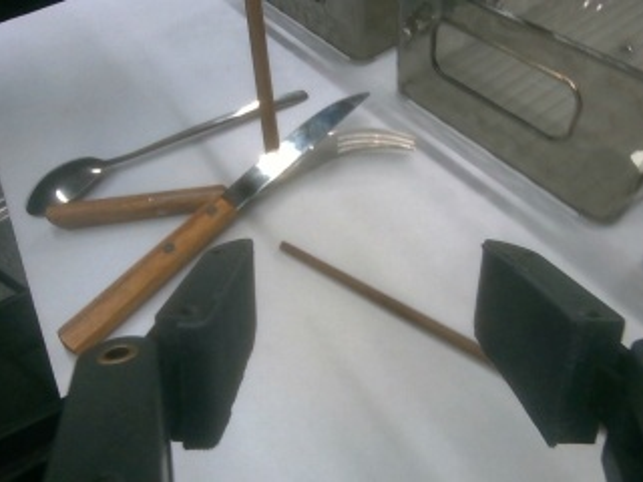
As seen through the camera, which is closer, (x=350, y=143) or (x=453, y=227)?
(x=453, y=227)

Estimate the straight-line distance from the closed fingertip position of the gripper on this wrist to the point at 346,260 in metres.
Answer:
0.10

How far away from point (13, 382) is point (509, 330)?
30.6 cm

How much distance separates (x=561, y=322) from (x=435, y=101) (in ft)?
0.68

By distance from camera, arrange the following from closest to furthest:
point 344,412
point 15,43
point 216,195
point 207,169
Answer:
1. point 344,412
2. point 216,195
3. point 207,169
4. point 15,43

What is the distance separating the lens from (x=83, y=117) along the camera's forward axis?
303 millimetres

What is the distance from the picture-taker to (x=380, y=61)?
0.30 metres

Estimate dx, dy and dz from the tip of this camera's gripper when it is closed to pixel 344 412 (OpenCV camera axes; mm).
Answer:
(-1, 61, 59)

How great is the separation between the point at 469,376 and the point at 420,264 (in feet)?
0.18

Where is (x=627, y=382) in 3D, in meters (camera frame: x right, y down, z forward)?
(0.046, 0.021, 0.064)

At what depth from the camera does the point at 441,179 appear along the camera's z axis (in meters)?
0.23

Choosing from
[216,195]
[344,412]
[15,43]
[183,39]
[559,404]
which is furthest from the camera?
[15,43]

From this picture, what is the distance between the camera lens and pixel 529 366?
80 mm

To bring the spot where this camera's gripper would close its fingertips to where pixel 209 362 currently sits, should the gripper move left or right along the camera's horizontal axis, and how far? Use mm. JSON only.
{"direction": "left", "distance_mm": 28}

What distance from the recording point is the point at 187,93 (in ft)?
1.00

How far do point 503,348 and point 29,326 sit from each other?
1.260 ft

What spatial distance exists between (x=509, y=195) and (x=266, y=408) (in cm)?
15.7

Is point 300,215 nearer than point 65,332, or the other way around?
point 65,332

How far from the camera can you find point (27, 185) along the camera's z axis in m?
0.27

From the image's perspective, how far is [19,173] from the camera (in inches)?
10.92

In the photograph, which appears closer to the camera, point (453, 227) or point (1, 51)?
point (453, 227)

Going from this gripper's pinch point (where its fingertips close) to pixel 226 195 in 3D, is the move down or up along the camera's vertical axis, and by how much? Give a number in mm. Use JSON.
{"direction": "up", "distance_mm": 30}

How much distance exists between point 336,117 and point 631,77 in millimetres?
141

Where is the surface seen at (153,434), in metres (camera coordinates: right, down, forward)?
(-0.020, 0.024, 0.053)

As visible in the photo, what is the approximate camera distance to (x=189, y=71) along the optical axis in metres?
0.32

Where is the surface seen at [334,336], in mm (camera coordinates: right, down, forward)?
(6, 41, 190)

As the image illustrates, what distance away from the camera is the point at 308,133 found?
243 mm
